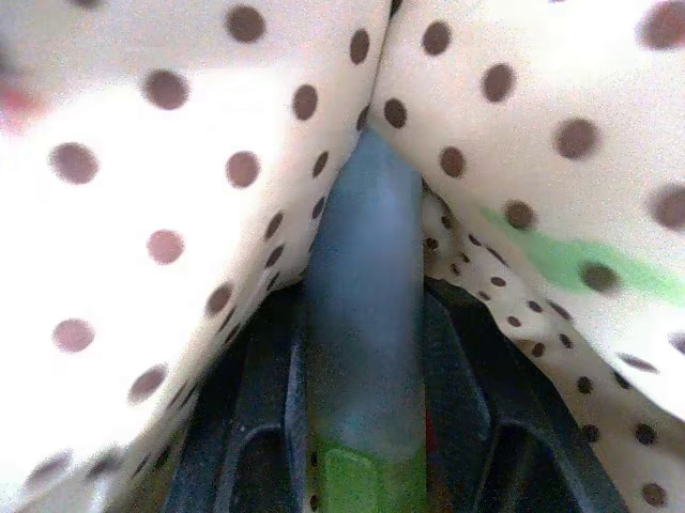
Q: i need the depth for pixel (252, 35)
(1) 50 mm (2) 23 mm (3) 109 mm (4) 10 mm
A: (1)
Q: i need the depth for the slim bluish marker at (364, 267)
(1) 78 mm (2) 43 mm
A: (1)
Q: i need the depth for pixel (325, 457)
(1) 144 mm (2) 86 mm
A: (2)
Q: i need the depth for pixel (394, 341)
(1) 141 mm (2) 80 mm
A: (2)
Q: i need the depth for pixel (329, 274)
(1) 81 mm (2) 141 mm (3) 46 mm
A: (1)
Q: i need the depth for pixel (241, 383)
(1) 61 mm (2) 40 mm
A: (1)
